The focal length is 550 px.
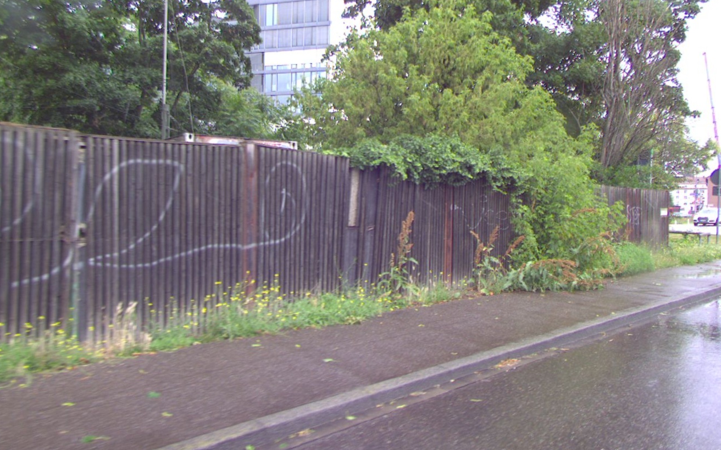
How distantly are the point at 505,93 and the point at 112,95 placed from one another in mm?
15423

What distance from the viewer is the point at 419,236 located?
8.66 metres

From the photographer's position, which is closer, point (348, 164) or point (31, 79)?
point (348, 164)

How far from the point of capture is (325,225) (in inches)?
283

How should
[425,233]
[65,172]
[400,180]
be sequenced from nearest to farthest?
[65,172] → [400,180] → [425,233]

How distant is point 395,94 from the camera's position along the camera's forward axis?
13241mm

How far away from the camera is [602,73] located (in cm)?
1677

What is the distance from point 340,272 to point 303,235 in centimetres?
87

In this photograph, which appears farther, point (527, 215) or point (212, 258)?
point (527, 215)

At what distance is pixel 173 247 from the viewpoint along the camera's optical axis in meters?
5.61

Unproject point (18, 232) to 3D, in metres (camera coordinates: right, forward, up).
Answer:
(-2.94, 4.50, -0.07)

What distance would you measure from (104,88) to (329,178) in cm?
1692

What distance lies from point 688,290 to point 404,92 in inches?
262

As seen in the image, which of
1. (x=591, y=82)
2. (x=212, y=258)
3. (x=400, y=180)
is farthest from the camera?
(x=591, y=82)

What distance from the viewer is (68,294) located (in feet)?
15.9

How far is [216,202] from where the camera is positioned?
5.96m

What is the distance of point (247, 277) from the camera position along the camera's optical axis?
6.31m

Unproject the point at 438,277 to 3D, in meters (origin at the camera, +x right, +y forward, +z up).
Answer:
(1.26, 9.04, -0.82)

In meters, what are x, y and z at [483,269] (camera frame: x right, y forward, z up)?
(2.14, 9.79, -0.75)

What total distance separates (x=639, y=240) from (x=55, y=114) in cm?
2067

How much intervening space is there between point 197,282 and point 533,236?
6.56m

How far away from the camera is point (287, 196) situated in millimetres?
6701

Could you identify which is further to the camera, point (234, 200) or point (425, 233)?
point (425, 233)
